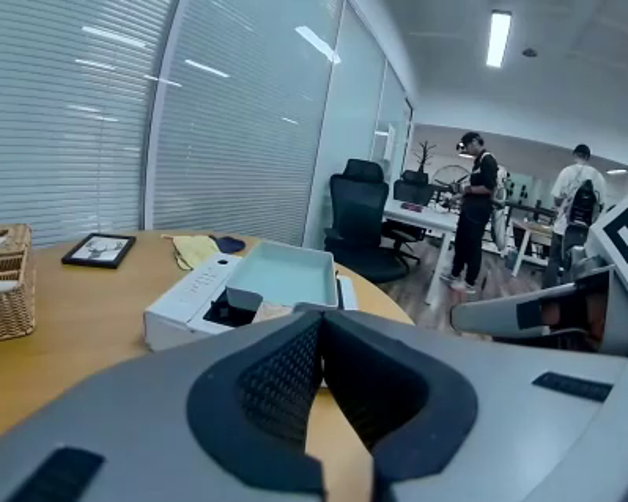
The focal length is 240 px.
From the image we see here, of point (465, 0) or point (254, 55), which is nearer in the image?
point (254, 55)

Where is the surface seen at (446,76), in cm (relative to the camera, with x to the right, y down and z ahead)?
(217.0, -270.1, 283.1)

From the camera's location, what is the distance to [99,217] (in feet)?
2.019

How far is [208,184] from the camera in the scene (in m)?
0.919

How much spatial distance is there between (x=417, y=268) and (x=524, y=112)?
306.2 centimetres

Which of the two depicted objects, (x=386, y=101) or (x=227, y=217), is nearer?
(x=227, y=217)

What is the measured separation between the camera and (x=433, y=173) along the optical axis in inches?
145.71

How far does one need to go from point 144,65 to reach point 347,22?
146.8 centimetres

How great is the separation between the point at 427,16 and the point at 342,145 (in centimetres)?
212.4

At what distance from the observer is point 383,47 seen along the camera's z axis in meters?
1.714

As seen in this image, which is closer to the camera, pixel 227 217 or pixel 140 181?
pixel 140 181

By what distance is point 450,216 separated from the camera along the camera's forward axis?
210.6 cm

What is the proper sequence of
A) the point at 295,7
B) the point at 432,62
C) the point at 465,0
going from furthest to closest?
the point at 432,62
the point at 465,0
the point at 295,7

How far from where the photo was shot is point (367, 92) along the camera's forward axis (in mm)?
1771

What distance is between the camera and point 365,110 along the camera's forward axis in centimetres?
185.6

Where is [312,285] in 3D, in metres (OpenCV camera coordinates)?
(-0.003, 0.063, 0.433)

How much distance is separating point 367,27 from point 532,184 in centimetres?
367.8

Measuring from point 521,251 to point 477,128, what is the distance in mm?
2034

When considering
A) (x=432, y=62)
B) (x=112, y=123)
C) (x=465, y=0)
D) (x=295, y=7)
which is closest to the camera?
(x=112, y=123)

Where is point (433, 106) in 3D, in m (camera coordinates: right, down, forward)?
(2.022, -2.321, 3.190)

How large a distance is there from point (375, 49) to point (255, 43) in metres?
1.509

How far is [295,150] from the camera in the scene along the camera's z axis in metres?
1.286

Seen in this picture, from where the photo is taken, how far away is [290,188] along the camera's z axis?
4.519 feet
